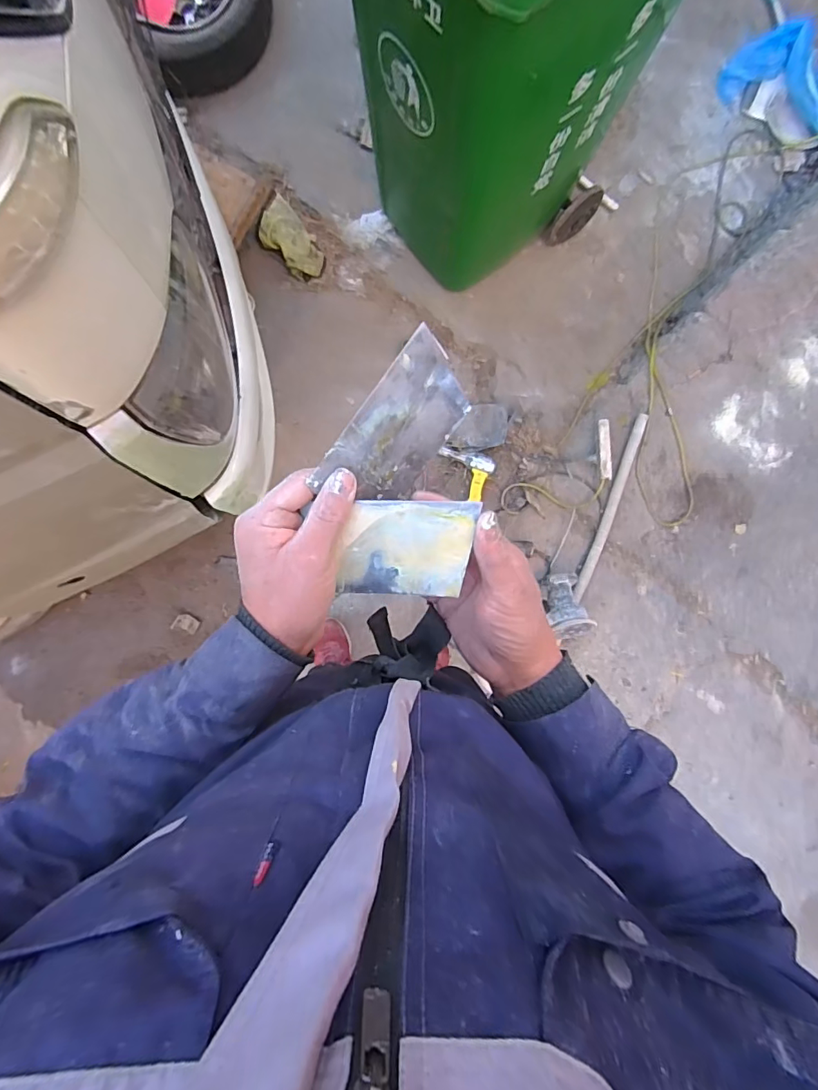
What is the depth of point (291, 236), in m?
1.538
